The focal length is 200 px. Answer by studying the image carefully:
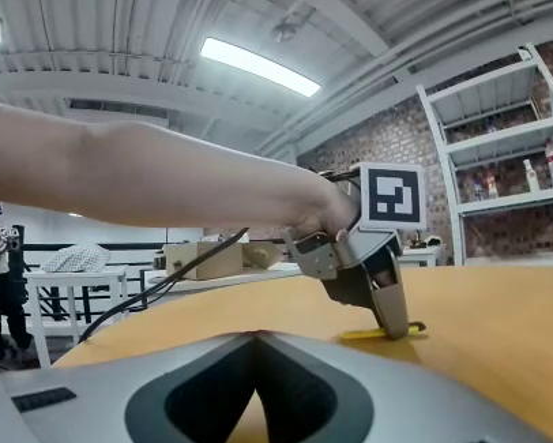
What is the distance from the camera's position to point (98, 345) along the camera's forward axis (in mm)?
204

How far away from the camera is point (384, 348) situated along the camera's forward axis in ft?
0.636

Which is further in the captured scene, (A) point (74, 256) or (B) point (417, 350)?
(A) point (74, 256)

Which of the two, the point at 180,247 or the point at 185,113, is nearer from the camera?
the point at 180,247

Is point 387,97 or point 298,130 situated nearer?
point 387,97

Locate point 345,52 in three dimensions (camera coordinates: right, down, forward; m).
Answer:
(0.810, -1.921, 1.924)

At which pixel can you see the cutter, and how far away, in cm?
[369,334], 22.3 cm

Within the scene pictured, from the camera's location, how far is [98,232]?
2933 millimetres

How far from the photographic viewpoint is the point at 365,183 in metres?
0.184

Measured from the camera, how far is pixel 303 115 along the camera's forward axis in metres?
2.678

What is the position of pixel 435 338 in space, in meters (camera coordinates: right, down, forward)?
(0.187, 0.134, 0.188)

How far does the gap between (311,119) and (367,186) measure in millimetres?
2914

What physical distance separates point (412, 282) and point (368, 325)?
31.7 centimetres

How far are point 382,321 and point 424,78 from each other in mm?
2704

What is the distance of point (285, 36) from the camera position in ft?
4.245

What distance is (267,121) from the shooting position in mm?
2907

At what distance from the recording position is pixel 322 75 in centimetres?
229.8

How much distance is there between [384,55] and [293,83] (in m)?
0.975
